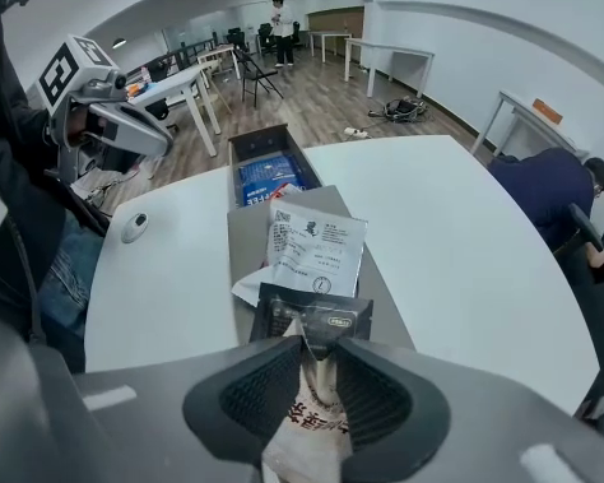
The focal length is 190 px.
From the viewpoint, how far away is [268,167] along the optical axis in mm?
314

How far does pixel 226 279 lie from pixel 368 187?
0.25 m

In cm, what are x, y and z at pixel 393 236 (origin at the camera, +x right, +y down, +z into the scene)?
(12.2, -0.7, 24.1)

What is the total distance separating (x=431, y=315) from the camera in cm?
18.2

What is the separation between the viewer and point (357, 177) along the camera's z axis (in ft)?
1.00

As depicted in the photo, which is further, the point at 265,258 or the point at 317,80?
the point at 317,80

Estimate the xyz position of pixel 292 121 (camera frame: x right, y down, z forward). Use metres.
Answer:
(-0.132, -1.384, 2.026)

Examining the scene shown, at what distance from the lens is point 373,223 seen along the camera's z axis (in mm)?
254

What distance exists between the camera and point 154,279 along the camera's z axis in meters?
0.24

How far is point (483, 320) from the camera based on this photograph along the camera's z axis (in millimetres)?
165

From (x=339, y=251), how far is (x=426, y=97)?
3626mm

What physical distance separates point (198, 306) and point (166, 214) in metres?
0.19

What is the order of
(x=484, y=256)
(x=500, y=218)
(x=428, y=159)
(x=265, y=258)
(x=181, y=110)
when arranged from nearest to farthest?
1. (x=265, y=258)
2. (x=484, y=256)
3. (x=500, y=218)
4. (x=428, y=159)
5. (x=181, y=110)

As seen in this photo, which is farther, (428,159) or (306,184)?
(428,159)

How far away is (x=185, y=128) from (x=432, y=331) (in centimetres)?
330.6

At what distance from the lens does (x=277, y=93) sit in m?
2.65

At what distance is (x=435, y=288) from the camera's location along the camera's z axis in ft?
0.65
